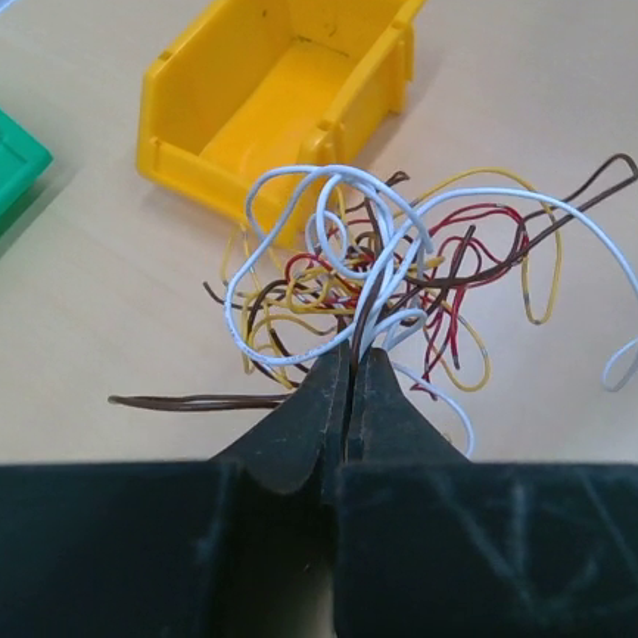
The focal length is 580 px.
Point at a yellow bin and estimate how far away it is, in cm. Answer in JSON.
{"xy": [292, 67], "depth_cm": 43.2}
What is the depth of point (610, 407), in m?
0.329
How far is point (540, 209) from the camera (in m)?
0.382
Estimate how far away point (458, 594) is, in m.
0.030
